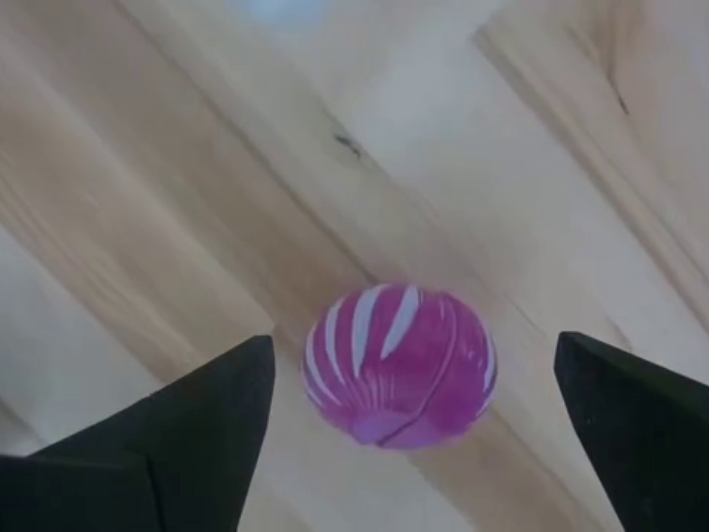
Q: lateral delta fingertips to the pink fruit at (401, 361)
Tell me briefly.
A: Close to 0.3 cm left.
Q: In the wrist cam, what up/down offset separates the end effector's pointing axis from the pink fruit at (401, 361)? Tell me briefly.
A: Should be 0.8 cm down.
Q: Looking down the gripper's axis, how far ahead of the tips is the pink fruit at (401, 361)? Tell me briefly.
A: I'd say 0.9 cm.
